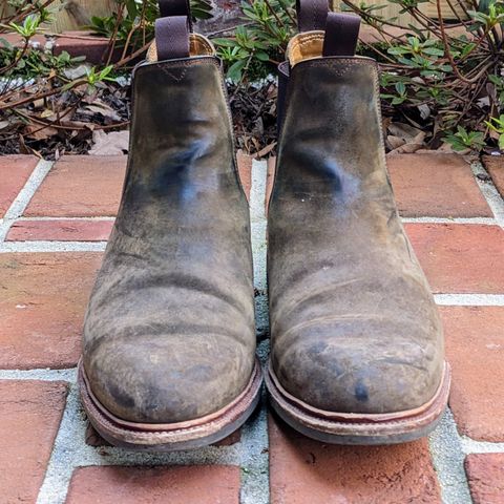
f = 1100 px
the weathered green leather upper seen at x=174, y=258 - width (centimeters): 10
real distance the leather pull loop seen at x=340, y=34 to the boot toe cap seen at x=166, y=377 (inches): 10
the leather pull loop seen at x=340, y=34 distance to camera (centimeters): 73
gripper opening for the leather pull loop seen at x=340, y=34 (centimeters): 3
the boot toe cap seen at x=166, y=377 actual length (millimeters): 96
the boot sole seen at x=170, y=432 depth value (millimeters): 635
